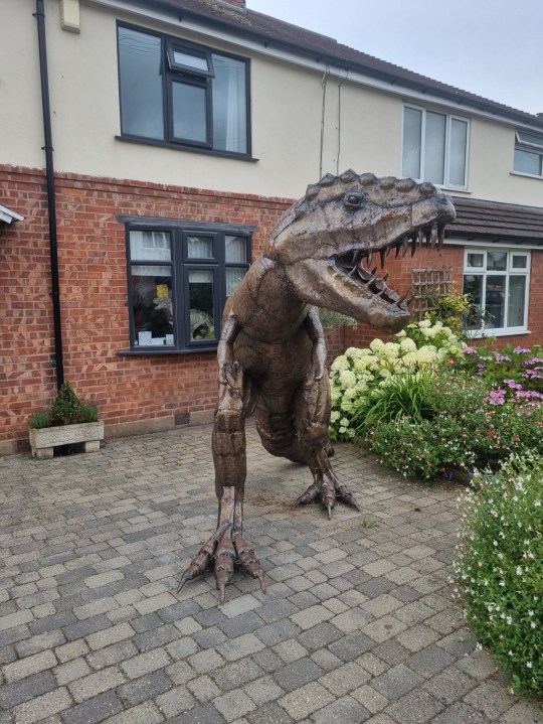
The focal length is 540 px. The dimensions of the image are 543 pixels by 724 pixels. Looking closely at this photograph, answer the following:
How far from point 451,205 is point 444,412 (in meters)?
3.52

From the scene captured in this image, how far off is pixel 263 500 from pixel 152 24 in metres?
6.32

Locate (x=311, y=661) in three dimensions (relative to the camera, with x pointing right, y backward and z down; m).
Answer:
(0.20, -2.68, 1.49)

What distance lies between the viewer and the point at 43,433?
6.30 m

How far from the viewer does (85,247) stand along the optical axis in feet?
22.4

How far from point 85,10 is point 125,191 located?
2.14 meters

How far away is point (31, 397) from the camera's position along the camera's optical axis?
6609 millimetres

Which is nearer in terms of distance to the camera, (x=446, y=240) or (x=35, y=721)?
(x=35, y=721)

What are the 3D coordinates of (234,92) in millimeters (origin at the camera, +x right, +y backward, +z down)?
(-552, -8055, -4055)

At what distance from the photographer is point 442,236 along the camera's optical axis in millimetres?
2643

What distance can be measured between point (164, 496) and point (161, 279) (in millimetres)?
3506

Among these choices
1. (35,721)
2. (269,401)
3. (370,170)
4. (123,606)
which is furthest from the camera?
(370,170)

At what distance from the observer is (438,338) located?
8023 mm

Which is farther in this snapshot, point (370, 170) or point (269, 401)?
point (370, 170)

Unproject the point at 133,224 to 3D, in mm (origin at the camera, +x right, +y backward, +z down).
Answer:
(-1839, -7121, -1833)

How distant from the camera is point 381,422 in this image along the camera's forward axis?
6.11 m

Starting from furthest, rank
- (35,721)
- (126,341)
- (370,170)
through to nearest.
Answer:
(370,170), (126,341), (35,721)

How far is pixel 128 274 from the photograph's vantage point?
7160 millimetres

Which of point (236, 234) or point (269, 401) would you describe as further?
point (236, 234)

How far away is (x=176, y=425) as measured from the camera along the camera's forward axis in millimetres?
7812

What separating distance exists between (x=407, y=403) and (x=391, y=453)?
2.85 feet

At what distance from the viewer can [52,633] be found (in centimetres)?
294

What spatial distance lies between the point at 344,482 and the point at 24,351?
13.5 feet
